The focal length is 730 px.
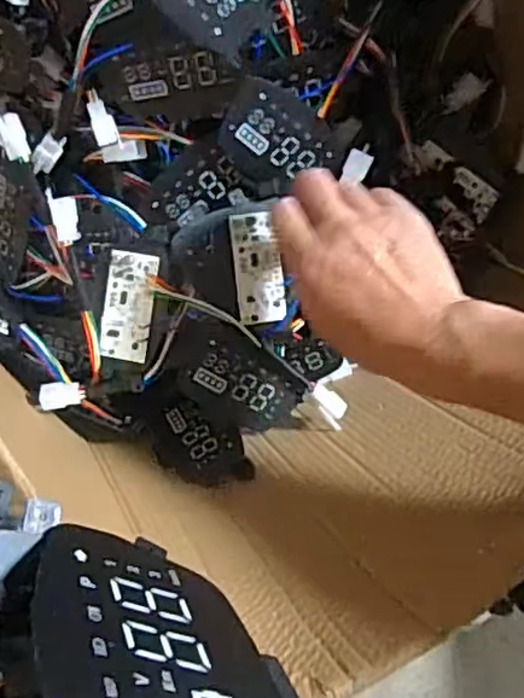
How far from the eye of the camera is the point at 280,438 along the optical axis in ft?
1.95

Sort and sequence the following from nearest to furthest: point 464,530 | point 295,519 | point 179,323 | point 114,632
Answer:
point 114,632 → point 464,530 → point 295,519 → point 179,323

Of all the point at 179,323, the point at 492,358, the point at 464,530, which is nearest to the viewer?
the point at 492,358

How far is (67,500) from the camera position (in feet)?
1.67

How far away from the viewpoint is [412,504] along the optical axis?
483 mm

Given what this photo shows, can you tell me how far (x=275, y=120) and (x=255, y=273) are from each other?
0.363 feet

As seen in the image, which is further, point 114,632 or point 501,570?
point 501,570

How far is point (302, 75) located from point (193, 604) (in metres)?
0.43

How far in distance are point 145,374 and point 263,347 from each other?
0.09 metres

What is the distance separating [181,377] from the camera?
1.826 ft

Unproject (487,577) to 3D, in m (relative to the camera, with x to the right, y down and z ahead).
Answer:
(0.121, 0.125, 0.412)

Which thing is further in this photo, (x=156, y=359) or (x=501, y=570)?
(x=156, y=359)

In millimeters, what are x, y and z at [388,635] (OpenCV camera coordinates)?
(65, 152, 395)

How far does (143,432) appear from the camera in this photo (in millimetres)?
595

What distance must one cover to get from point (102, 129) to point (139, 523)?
0.931 ft

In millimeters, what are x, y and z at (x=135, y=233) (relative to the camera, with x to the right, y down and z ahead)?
(-97, -87, 550)

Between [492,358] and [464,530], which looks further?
[464,530]

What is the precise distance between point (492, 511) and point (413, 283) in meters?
0.15

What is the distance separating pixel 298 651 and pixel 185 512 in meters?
0.15

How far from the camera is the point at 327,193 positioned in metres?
0.46

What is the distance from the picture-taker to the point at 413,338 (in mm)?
412

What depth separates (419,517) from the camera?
472 millimetres

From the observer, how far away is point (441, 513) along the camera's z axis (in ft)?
1.53
